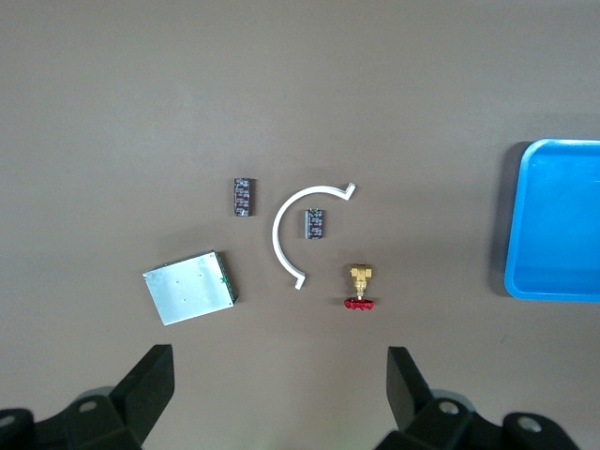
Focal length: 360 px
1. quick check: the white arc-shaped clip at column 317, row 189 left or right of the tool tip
right
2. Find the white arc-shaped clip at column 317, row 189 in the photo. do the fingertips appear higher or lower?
lower
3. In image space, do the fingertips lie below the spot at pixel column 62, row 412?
no
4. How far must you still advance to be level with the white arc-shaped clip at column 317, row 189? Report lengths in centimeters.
43.6
